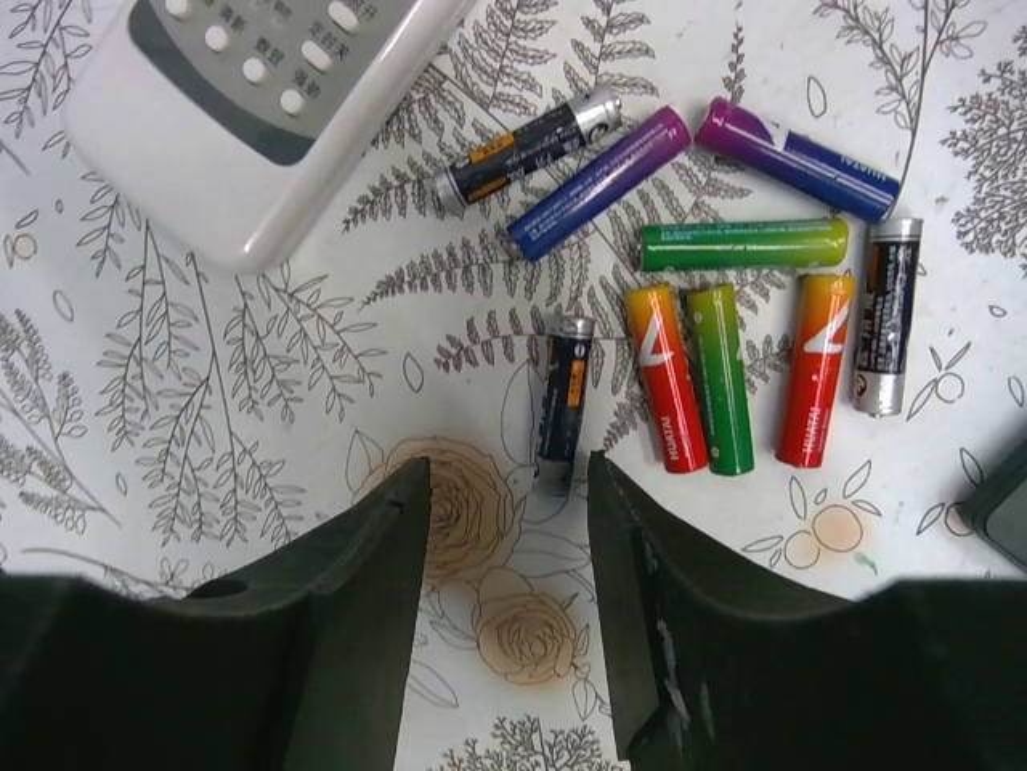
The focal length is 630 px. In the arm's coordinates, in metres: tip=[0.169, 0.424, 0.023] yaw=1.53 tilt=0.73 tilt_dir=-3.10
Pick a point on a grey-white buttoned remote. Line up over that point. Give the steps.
Grey-white buttoned remote: pixel (241, 114)
Going straight down, the gripper lands at: (510, 466)
Error right in the image: about -0.053 m
Error up in the image: about 0.078 m
Image right, in the arm's axes = (cos(yaw), sin(yaw)) = (cos(1.53), sin(1.53)) = (0.041, 0.999)
Image up, in the arm's axes = (-sin(yaw), cos(yaw)) = (-0.999, 0.041)
Move = error right * image right + error up * image up = -0.053 * (0.041, 0.999) + 0.078 * (-0.999, 0.041) = (-0.080, -0.050) m
New position = tip + move = (0.169, 0.424) + (-0.080, -0.050) = (0.089, 0.374) m
Distance to move = sqrt((-0.080)^2 + (-0.050)^2) = 0.094 m
Lined up to begin with (within 0.02 m)? 0.094 >= 0.02, so no
